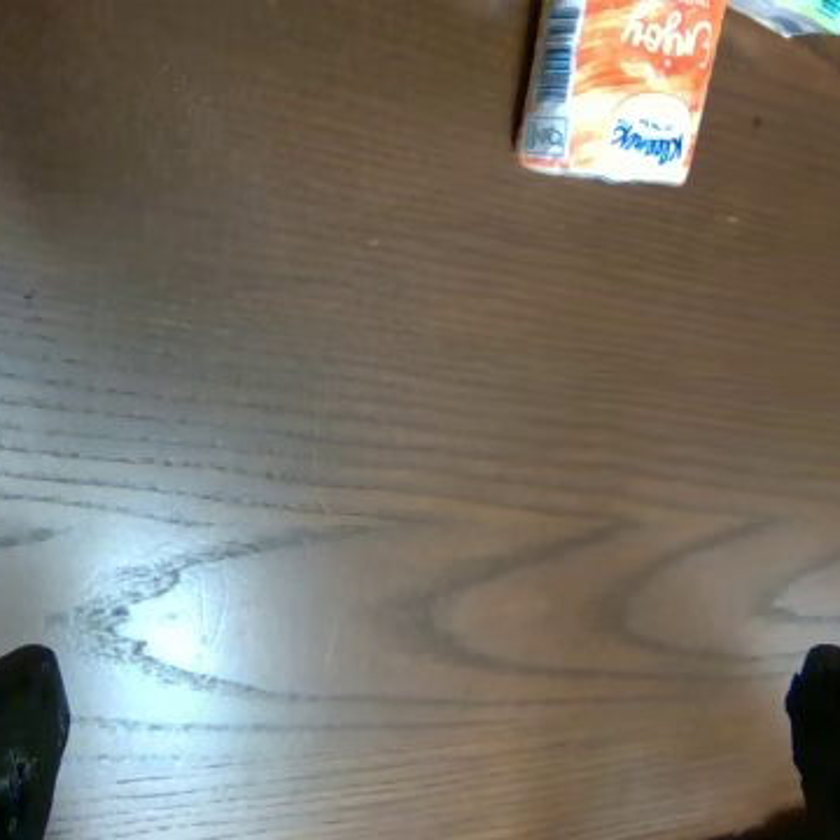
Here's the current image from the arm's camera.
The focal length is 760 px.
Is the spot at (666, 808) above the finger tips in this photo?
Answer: No.
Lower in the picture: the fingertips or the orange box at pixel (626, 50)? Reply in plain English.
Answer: In the picture, the fingertips appear lower than the orange box at pixel (626, 50).
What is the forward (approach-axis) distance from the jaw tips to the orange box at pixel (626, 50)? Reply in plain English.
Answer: In the gripper's forward direction, the gap from the tips to the orange box measures 0.171 metres.
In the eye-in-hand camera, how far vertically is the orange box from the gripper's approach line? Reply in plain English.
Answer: In the wrist view, the vertical jog that puts the tool tip in line with the orange box is 0.073 metres up.
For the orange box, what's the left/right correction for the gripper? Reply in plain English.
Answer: The left/right gap between the gripper fingers and the orange box measures 0.059 metres to the right.
